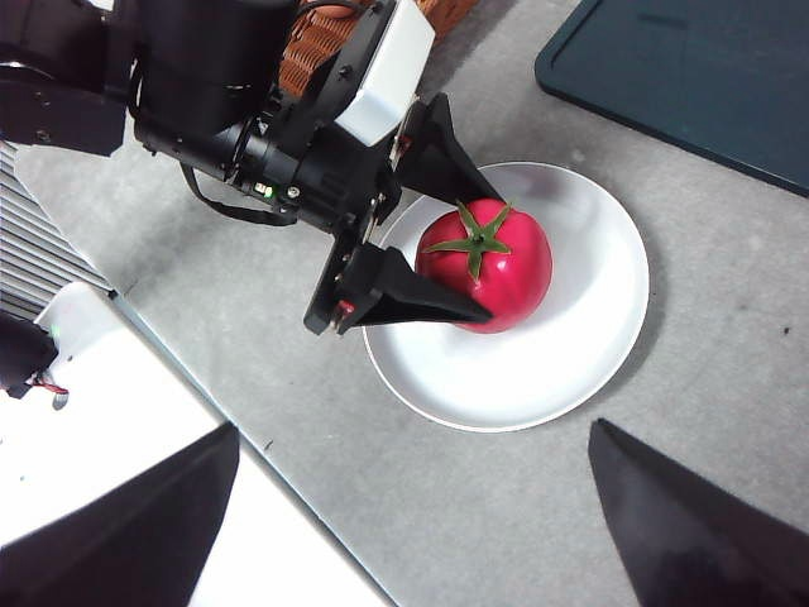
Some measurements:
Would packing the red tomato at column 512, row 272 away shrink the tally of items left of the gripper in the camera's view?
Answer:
no
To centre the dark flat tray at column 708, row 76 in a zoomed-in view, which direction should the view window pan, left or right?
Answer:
right
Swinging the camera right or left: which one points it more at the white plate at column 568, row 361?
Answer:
right
